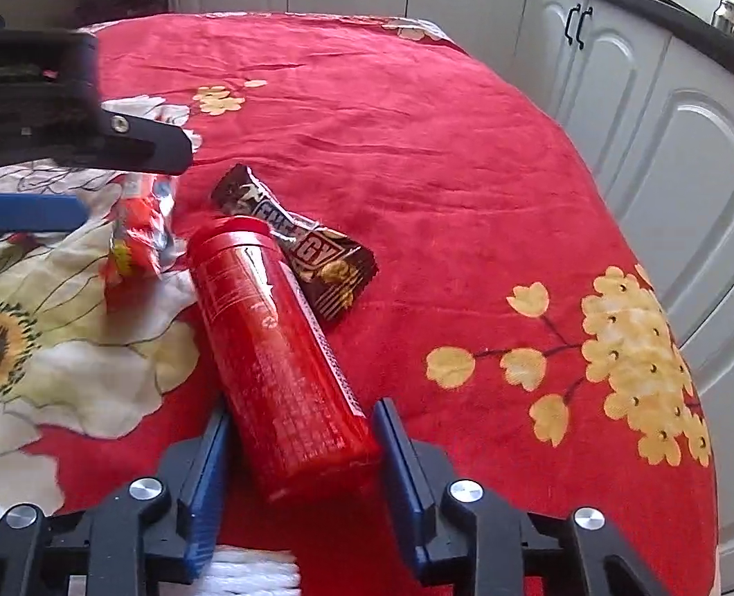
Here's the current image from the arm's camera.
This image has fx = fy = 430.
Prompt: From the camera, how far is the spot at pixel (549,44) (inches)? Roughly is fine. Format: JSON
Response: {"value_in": 41}

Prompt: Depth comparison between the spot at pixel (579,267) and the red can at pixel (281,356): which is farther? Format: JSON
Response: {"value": "spot at pixel (579,267)"}

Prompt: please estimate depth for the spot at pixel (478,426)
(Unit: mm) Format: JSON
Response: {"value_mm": 127}

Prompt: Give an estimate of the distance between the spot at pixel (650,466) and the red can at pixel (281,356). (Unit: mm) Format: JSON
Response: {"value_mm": 128}

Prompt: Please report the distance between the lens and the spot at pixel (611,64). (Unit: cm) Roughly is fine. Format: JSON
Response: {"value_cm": 75}

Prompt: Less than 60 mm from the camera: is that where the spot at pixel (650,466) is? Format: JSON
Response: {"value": false}

